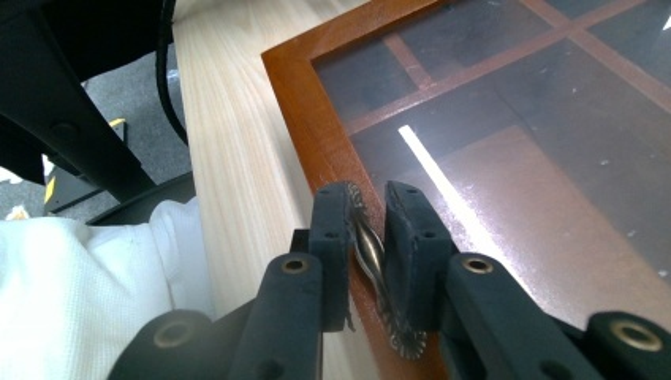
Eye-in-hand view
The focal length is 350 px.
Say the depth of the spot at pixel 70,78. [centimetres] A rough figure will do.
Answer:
34
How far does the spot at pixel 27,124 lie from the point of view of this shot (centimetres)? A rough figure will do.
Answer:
36
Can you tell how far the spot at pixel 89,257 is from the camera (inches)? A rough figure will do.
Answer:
11
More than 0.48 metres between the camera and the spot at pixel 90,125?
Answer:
No.
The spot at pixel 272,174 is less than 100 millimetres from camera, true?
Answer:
No.
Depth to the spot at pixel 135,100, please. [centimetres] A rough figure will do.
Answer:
151
